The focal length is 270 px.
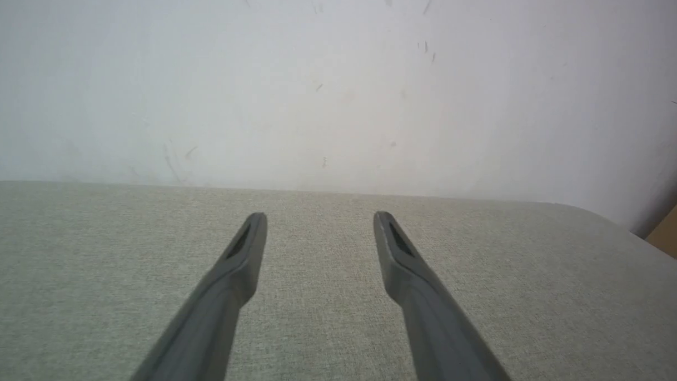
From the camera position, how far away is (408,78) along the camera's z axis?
0.46m

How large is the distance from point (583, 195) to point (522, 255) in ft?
1.90

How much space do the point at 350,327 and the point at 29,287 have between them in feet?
0.80

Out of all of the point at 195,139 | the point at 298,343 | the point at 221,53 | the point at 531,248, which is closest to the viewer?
the point at 298,343

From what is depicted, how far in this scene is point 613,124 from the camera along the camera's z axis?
1.997 ft

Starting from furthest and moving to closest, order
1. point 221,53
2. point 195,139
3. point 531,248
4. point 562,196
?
point 562,196 → point 195,139 → point 221,53 → point 531,248

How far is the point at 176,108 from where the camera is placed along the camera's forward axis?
1.346 ft

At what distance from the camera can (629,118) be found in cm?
60.8

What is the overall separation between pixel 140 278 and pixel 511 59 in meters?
0.61

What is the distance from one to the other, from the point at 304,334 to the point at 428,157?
44.5cm

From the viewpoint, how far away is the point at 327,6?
14.96 inches

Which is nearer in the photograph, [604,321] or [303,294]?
[303,294]

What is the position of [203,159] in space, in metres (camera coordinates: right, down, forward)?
(-0.230, -0.053, 0.461)

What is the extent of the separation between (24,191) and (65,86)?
16.0 centimetres

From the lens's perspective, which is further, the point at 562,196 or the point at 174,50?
the point at 562,196

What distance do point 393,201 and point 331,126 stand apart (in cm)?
17.4

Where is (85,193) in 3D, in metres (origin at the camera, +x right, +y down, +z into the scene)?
(-0.310, 0.004, 0.319)

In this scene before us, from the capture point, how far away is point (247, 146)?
18.28 inches

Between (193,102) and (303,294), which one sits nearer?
(303,294)

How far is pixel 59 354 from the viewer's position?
0.15 meters

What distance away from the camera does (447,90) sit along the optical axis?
485 mm

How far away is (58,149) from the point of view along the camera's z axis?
1.323 ft

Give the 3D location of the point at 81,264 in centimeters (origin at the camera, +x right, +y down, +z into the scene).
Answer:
(-21.3, 6.2, 21.8)
